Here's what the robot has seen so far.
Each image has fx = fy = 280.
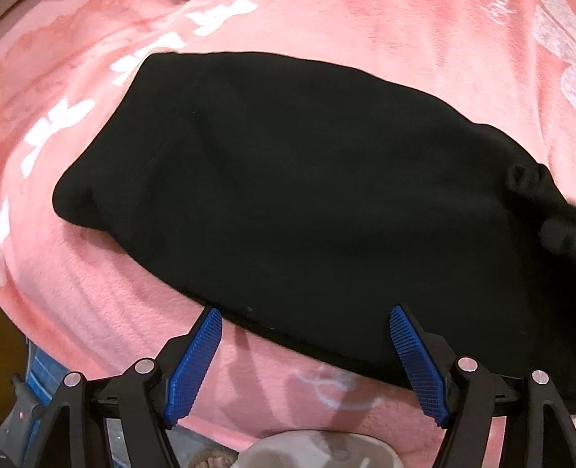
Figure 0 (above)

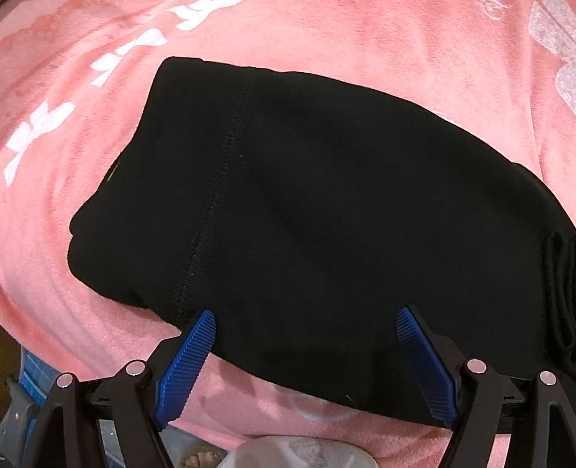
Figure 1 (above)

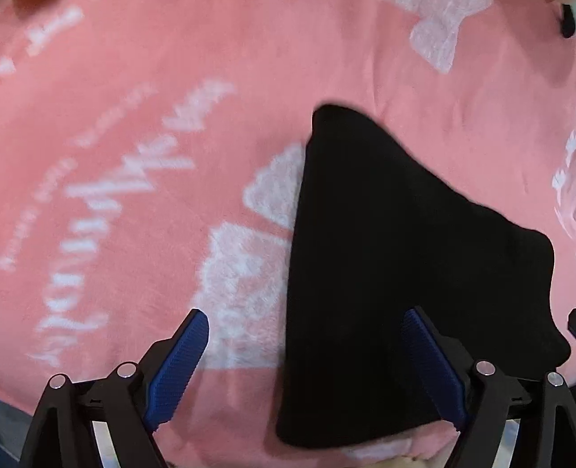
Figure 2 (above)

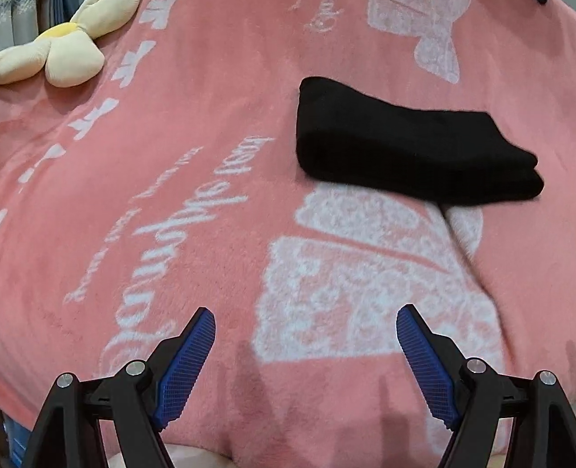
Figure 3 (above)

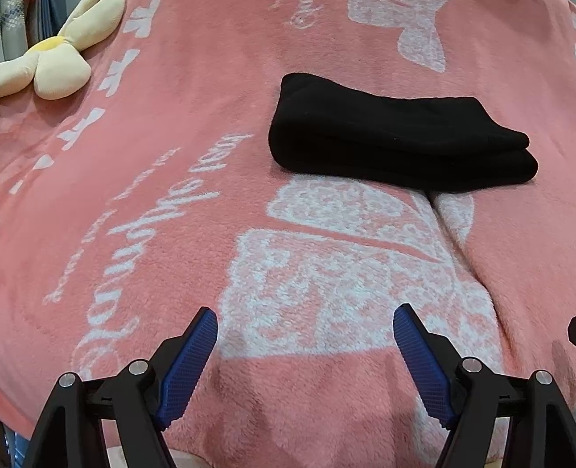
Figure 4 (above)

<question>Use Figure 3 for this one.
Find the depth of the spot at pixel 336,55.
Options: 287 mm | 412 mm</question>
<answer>412 mm</answer>
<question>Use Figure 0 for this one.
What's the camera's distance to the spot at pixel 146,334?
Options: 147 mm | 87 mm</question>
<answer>147 mm</answer>
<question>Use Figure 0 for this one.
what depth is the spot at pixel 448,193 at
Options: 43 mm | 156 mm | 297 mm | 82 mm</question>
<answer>156 mm</answer>
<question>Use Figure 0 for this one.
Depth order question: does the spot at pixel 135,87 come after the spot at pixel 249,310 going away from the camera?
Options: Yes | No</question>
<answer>Yes</answer>
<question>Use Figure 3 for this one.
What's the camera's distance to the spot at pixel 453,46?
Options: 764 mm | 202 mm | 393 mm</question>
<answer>393 mm</answer>
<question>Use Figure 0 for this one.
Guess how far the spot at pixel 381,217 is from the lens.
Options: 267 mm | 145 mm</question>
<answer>145 mm</answer>
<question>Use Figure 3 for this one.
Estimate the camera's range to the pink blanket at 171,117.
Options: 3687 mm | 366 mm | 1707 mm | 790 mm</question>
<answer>366 mm</answer>
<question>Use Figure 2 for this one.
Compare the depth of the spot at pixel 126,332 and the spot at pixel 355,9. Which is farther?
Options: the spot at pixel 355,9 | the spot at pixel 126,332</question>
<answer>the spot at pixel 355,9</answer>
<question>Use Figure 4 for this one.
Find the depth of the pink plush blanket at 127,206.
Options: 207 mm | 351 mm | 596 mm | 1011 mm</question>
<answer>207 mm</answer>
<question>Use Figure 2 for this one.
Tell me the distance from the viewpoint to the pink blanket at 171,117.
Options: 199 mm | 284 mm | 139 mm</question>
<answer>199 mm</answer>
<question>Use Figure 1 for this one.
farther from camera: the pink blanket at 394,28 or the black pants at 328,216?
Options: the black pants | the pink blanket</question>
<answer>the pink blanket</answer>
